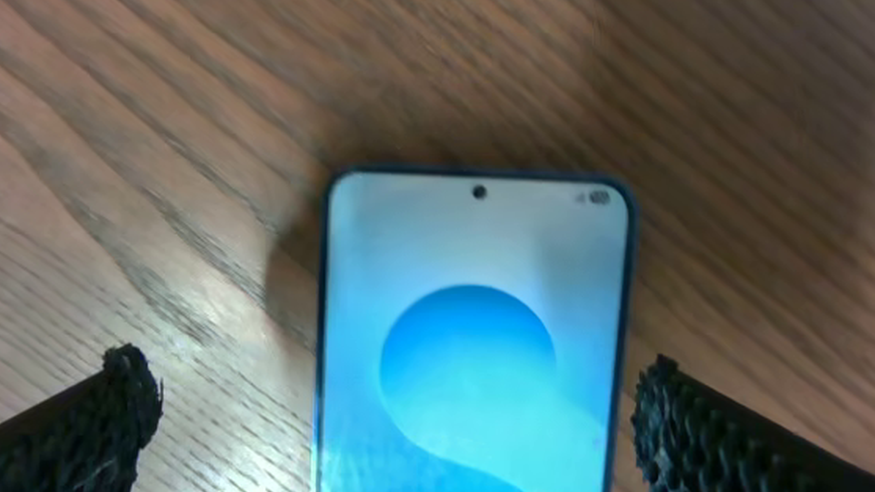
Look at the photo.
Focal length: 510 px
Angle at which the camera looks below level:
81 degrees
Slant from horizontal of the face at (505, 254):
1 degree
